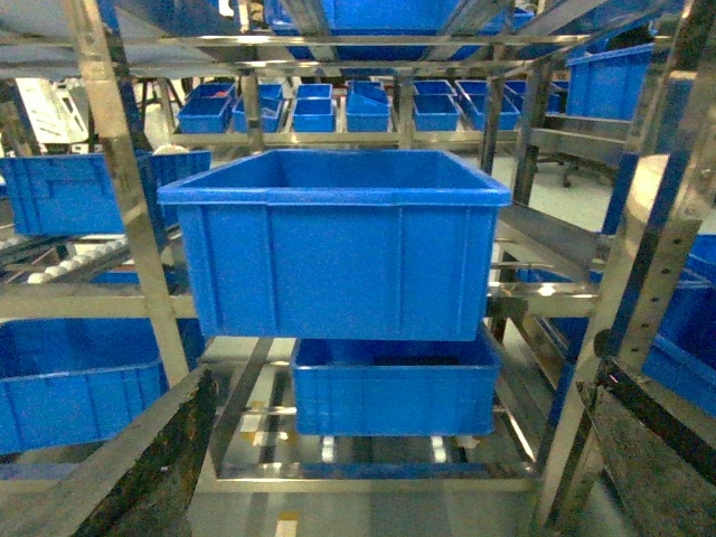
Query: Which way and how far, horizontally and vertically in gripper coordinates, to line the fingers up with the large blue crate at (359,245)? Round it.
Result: 2 cm to the left; 13 cm down
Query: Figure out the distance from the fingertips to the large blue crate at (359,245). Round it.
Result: about 36 cm
